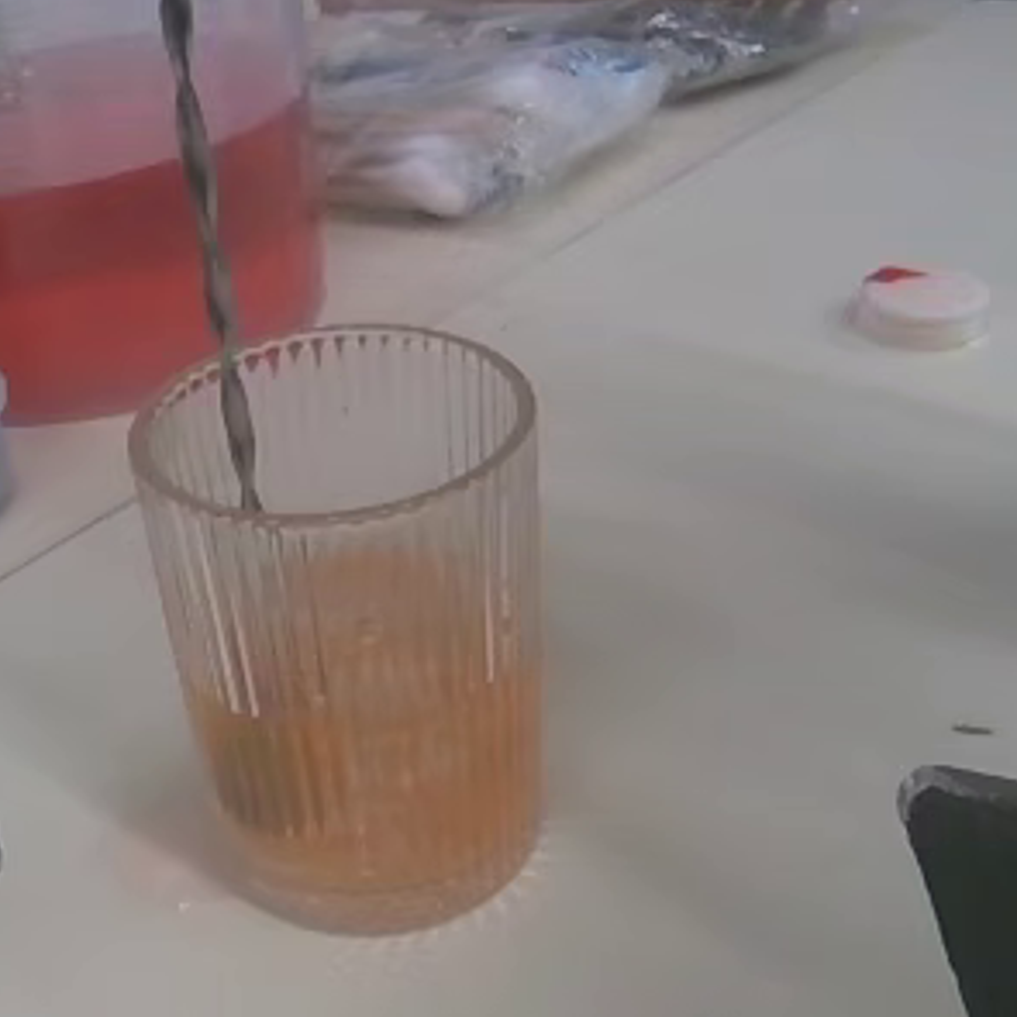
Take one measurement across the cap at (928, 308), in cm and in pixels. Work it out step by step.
Real size ~ 3.9 cm
Edges: (849, 308), (987, 308)
Size in the image = 987 - 849 = 138 px
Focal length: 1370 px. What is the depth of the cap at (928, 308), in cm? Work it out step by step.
Distance = focal length * real size / size in the image = 1370 * 3.9 / 138 = 38.7 cm
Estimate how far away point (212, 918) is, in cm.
26.8
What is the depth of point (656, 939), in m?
0.251
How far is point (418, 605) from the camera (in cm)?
21.9
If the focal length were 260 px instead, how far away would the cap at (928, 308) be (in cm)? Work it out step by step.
Distance = focal length * real size / size in the image = 260 * 3.9 / 138 = 7.3 cm
